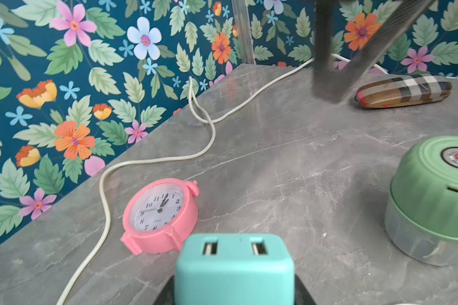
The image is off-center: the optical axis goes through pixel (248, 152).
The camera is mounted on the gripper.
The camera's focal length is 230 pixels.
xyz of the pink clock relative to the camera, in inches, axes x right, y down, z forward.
(-4.5, 3.3, 13.0)
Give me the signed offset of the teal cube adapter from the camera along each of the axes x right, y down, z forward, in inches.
(0.0, 1.4, 2.8)
